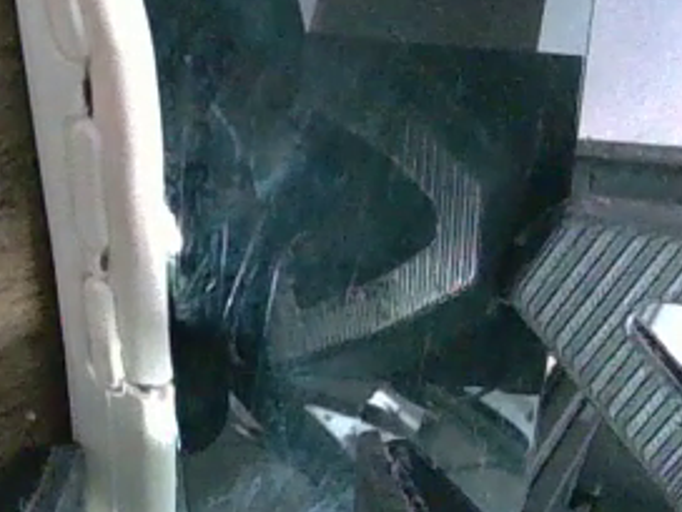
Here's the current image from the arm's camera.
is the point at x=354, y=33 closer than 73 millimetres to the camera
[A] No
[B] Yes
A
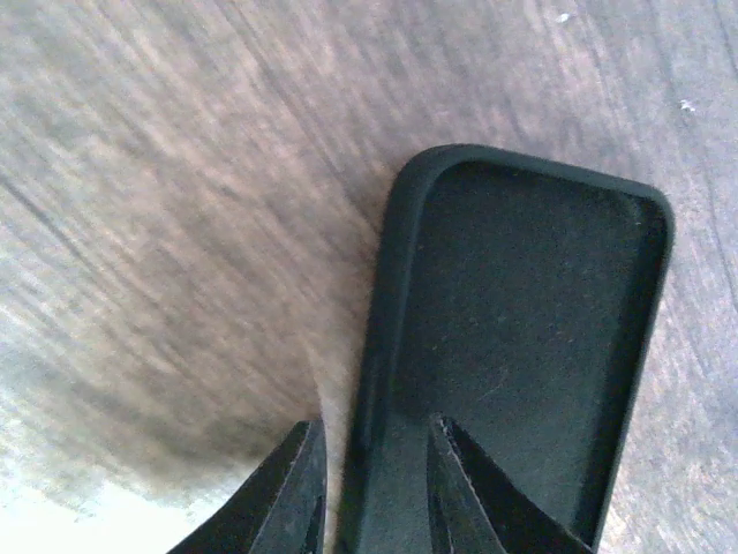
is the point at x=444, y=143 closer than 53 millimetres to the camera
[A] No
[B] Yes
A
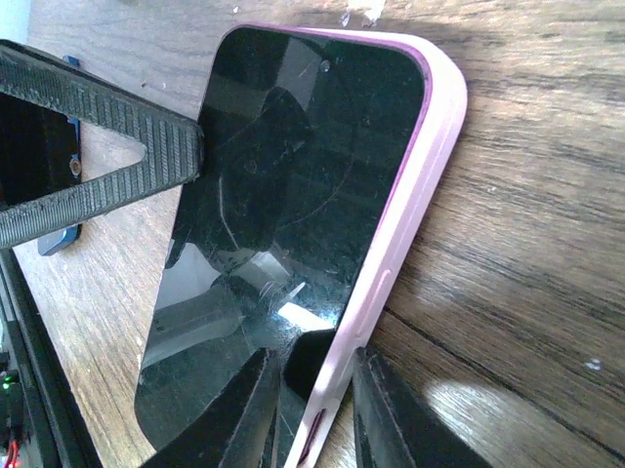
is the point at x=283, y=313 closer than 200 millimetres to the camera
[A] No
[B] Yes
B
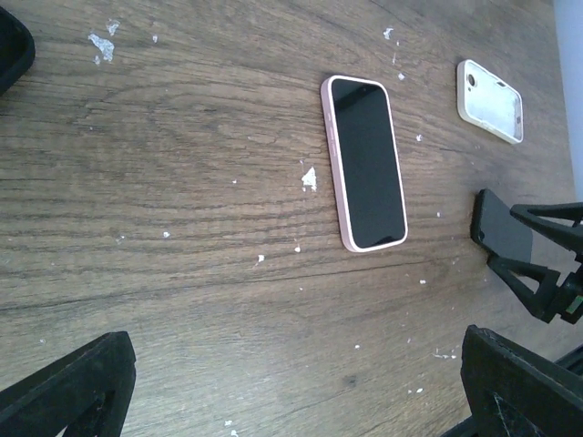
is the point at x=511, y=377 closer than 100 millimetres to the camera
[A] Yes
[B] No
A
